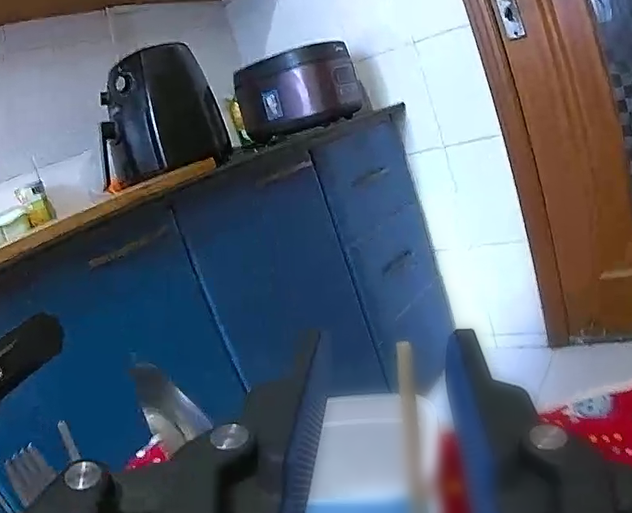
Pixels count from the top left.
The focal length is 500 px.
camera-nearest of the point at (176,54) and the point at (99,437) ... the point at (99,437)
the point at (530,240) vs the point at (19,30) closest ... the point at (19,30)
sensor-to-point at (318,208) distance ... 106 centimetres
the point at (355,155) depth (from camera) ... 118 centimetres
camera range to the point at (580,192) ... 113 centimetres
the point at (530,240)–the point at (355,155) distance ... 53 centimetres
